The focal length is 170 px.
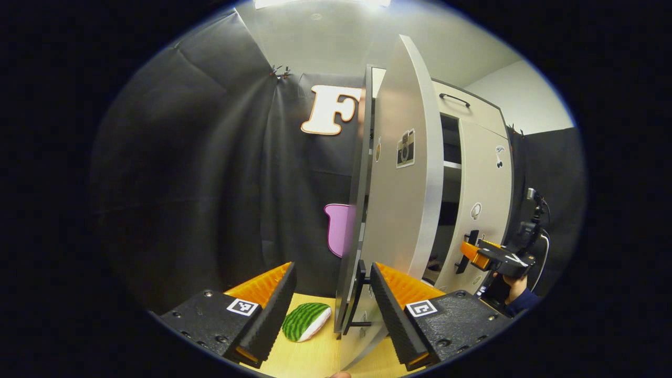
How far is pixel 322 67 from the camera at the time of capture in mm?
677

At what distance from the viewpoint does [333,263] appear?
0.76 m

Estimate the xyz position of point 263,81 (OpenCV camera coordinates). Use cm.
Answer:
(-31.5, -54.1, 51.9)

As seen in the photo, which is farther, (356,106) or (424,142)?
(356,106)

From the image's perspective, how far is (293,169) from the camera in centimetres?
71.4

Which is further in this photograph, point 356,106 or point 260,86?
point 356,106

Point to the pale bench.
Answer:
(315, 357)

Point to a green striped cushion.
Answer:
[306, 321]

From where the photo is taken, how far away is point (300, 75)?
0.68 m

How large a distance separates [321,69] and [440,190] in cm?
95.9

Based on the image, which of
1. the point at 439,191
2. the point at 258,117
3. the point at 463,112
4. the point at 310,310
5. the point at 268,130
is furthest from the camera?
the point at 268,130

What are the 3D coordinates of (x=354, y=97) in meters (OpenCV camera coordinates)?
(0.084, -0.507, 0.674)

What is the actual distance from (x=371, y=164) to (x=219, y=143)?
41.5 centimetres

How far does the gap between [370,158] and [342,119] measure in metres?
0.44

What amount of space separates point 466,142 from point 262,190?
2.505ft

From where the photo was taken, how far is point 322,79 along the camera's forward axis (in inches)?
26.64

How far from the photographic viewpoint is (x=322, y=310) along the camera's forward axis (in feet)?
1.67

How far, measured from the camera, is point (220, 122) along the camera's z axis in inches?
13.66

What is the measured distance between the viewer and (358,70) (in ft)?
2.21
